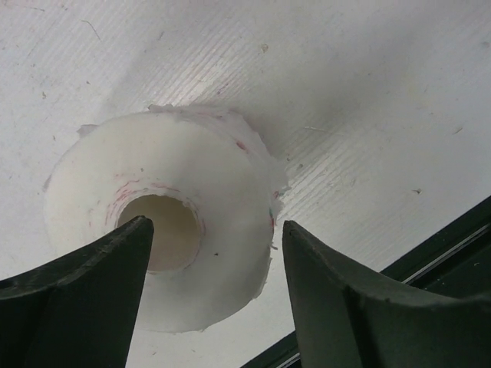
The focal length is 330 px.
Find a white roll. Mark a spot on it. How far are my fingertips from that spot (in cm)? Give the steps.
Where the fingertips would meet: at (215, 226), depth ≈ 14.9 cm
White roll: at (175, 165), depth ≈ 14.4 cm
Ahead = object depth − fingertip depth = 14.4 − 14.9 = -0.5 cm
Right of the fingertips ≈ -1.7 cm
Down from the fingertips ≈ -2.7 cm
Distance = √(ahead² + right² + down²) = √((-0.5)² + (-1.7)² + (-2.7)²) = 3.2 cm
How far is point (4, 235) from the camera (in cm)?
29.9
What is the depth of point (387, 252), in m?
0.267
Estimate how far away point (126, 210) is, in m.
0.153
